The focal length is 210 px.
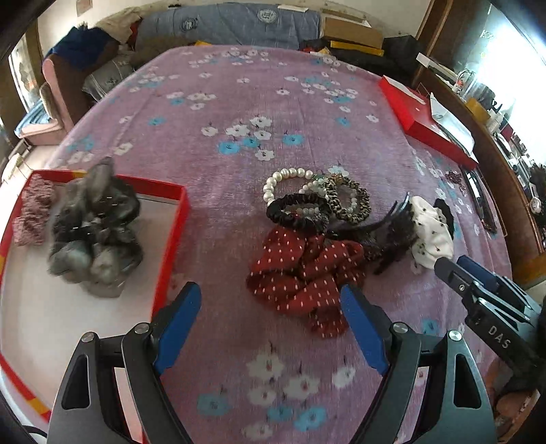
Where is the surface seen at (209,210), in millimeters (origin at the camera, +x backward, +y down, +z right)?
(-183, -16, -56)

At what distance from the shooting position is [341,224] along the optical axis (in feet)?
0.59

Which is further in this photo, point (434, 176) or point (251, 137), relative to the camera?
point (434, 176)

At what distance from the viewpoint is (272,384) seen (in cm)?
12.6

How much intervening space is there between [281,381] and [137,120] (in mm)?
353

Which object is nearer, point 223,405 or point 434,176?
point 223,405

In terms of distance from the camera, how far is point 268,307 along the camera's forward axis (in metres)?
0.15

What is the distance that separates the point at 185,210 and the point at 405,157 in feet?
1.04

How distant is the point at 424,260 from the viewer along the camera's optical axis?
168mm

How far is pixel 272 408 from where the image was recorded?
11.6 cm

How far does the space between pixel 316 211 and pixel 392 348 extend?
13.8 cm

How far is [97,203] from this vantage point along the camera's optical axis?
0.379 feet

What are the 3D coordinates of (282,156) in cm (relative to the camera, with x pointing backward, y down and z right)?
(-22.5, -8.0, 1.2)

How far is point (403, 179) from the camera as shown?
9.59 inches

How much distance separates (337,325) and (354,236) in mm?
71

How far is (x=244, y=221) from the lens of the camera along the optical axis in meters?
0.18

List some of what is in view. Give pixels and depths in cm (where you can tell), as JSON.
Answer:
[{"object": "pearl bracelet", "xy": [287, 181]}, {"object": "red box", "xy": [171, 232]}, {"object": "black scrunchie", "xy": [297, 212]}, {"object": "red dotted scrunchie", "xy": [304, 277], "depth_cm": 14.0}, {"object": "purple flowered bedspread", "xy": [239, 102], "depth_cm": 26.6}, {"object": "grey scrunchie", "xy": [96, 225], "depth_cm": 11.6}]

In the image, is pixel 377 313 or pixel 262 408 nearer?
pixel 377 313
